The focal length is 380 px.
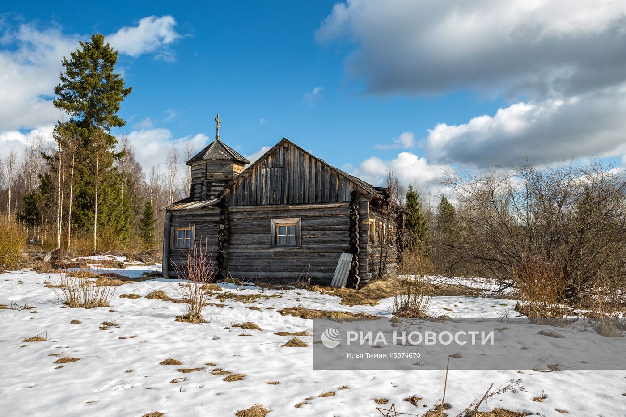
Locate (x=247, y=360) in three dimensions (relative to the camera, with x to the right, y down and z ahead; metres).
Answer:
(-0.94, 2.18, 5.41)

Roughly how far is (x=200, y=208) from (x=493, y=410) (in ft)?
47.2

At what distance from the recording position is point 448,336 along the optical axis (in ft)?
22.8

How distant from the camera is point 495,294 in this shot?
12.1m

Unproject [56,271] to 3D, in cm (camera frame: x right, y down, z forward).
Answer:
(-1115, 272, 1628)

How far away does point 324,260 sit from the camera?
1422 centimetres

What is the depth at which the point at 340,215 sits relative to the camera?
14133 millimetres

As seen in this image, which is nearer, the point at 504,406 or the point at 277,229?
the point at 504,406

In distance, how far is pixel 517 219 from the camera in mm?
11398

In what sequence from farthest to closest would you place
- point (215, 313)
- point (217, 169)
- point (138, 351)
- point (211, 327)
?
point (217, 169) → point (215, 313) → point (211, 327) → point (138, 351)

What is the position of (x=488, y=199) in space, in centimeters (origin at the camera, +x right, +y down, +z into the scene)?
(541, -28, 1160)

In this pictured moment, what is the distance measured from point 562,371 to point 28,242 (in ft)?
104

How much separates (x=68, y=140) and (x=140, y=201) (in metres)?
13.2

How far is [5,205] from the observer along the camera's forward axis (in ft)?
140

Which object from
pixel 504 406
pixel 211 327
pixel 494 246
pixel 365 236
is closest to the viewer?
pixel 504 406

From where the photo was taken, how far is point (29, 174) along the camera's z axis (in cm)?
4144

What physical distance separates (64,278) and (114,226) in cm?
1498

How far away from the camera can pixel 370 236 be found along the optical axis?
52.3ft

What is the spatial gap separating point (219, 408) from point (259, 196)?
463 inches

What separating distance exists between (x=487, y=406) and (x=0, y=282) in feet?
49.2

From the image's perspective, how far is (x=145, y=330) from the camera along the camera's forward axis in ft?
22.8

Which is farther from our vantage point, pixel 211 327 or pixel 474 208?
pixel 474 208

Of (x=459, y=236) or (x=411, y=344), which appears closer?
(x=411, y=344)
